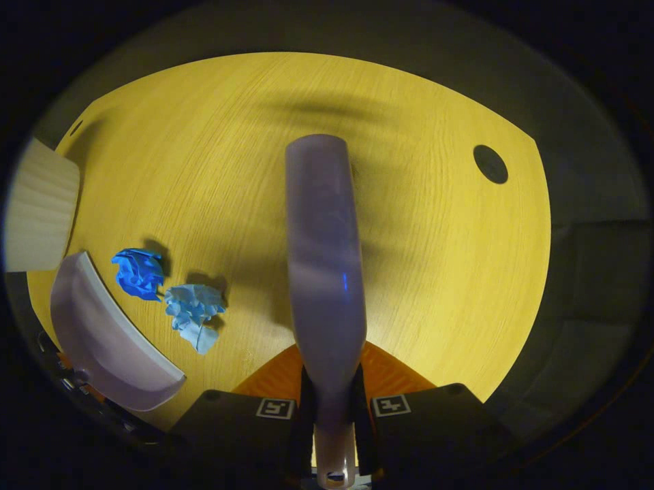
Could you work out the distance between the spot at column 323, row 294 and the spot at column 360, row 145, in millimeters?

166 millimeters

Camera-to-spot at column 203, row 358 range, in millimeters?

164 millimeters

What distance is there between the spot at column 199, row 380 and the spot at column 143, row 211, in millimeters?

219 millimeters

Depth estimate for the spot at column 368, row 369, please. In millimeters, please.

90 millimeters

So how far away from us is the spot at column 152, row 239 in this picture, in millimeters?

170 millimeters

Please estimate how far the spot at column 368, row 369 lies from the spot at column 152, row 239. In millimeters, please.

228 millimeters

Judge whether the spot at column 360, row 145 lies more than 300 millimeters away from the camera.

no

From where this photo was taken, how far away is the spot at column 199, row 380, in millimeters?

162 millimeters

